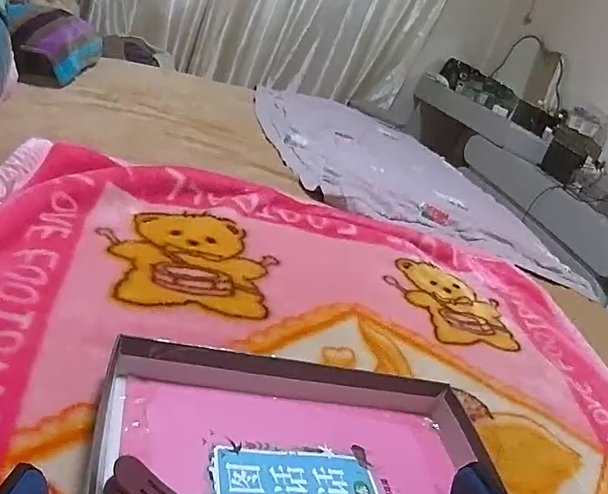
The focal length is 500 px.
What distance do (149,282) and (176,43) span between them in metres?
2.37

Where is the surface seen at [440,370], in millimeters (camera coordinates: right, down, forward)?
(155, 132, 529)

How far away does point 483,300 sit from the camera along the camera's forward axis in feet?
2.45

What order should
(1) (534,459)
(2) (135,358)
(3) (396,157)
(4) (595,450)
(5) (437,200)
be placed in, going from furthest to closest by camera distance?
(3) (396,157) → (5) (437,200) → (4) (595,450) → (1) (534,459) → (2) (135,358)

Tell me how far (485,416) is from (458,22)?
9.762 ft

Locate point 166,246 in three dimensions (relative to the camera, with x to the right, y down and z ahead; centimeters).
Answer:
(-15.4, -0.3, 54.5)

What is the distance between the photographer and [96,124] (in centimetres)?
88.5

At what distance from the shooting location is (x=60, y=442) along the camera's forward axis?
0.28m

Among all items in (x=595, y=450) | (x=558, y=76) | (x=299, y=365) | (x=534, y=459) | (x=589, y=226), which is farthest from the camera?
(x=558, y=76)

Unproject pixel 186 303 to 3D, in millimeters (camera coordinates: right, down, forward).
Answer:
(-113, 53, 466)

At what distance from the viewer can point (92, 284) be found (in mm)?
440

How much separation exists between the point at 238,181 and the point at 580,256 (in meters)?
1.57

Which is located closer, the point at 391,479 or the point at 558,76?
the point at 391,479

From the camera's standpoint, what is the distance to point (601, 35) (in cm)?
219.7

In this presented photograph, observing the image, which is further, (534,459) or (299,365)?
(534,459)

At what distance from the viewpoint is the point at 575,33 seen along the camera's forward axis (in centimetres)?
237.4

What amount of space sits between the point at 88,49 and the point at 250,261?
3.359 feet

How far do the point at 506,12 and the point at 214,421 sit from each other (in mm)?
3368

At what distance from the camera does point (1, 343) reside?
0.33 metres

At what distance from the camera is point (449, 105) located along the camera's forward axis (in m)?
2.76

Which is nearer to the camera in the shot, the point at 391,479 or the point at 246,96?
the point at 391,479

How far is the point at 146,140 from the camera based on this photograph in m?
0.88

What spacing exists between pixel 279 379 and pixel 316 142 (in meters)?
0.90
